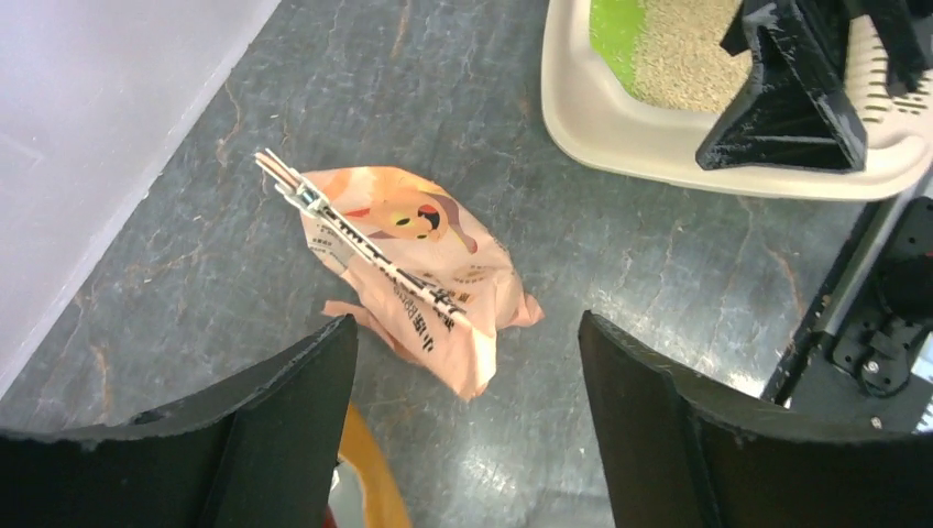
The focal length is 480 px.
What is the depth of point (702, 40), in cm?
53.0
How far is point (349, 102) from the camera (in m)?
0.559
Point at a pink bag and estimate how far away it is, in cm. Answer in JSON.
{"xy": [413, 264], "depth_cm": 39.2}
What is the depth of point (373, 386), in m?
0.509
